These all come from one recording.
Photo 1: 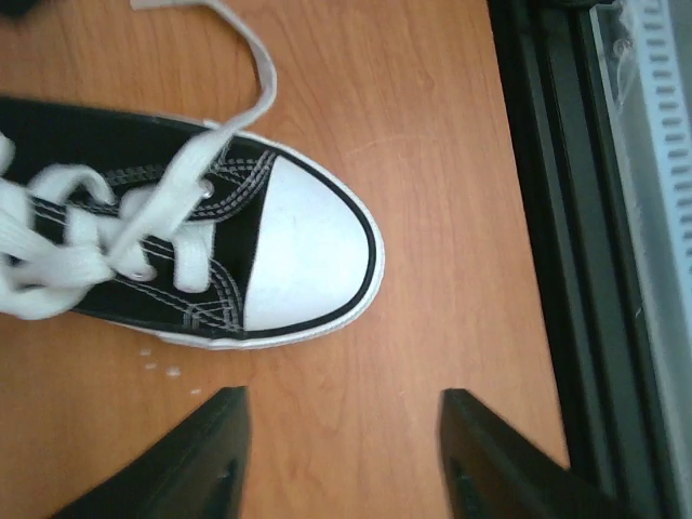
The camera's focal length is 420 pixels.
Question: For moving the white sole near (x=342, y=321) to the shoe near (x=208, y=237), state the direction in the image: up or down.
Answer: up

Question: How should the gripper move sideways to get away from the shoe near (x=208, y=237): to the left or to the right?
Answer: right

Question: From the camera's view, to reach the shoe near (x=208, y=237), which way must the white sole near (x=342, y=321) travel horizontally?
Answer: left

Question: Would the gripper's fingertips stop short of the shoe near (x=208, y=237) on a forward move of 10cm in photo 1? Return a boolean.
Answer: false

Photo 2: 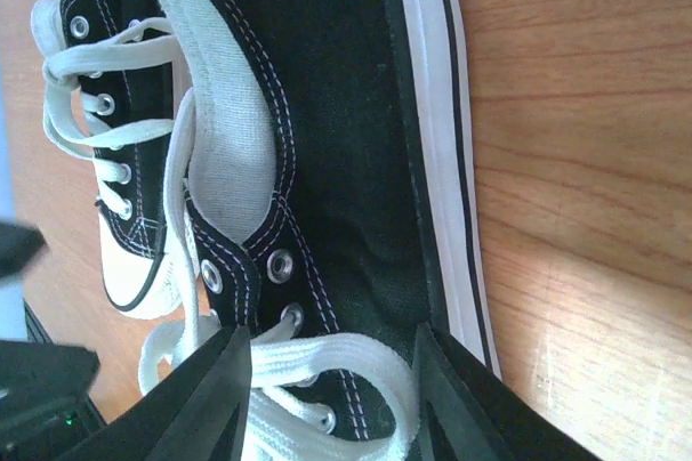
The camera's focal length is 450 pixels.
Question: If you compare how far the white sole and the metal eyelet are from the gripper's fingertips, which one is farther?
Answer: the white sole

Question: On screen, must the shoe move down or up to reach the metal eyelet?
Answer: down

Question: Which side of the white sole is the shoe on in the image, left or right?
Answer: left

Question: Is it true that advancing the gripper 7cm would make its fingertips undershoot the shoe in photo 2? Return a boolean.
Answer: false

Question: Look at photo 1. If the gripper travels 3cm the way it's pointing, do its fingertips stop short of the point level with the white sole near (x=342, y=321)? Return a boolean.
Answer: true

